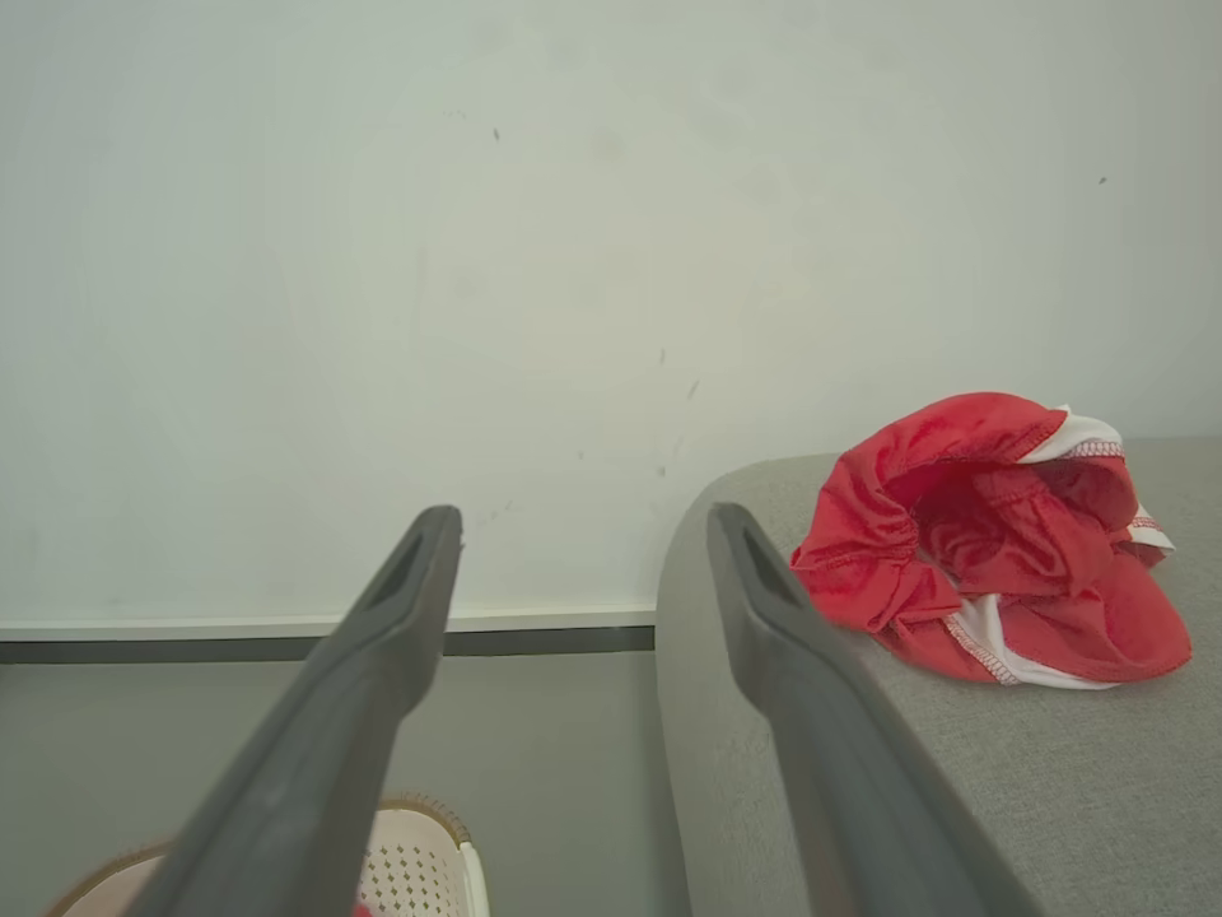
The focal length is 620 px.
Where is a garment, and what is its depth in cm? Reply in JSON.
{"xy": [976, 555], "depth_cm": 31.1}
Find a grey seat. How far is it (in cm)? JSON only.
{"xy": [1202, 791], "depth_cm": 22.4}
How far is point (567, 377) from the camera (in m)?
0.632
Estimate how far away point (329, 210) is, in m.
0.561
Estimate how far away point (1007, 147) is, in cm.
53.3
